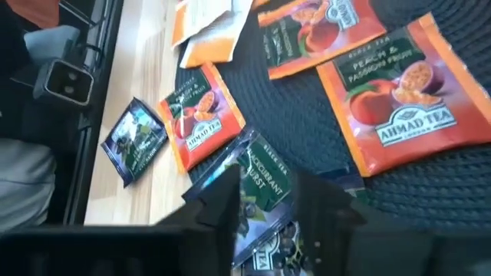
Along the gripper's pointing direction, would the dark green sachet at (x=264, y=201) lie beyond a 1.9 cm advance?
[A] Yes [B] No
[A] Yes
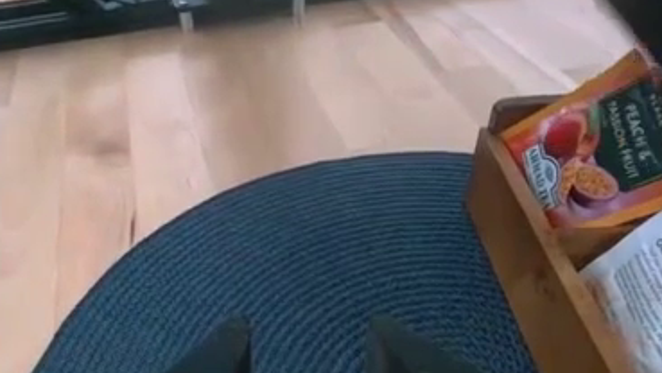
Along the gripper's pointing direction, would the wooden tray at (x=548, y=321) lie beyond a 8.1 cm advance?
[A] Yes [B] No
[A] Yes
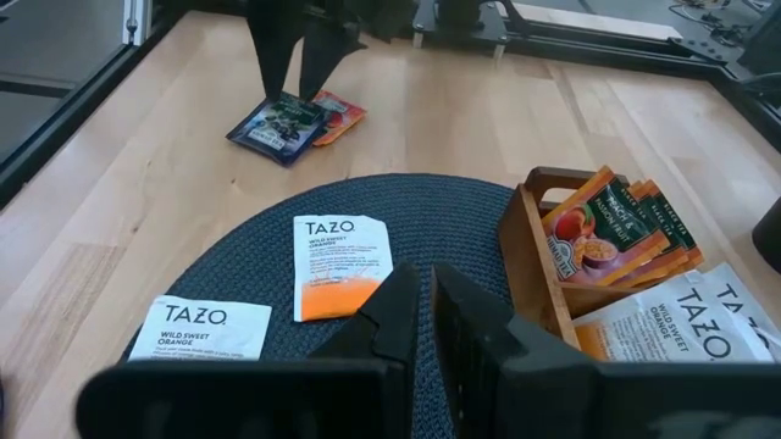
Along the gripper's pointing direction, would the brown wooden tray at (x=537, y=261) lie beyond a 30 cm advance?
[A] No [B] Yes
[A] No
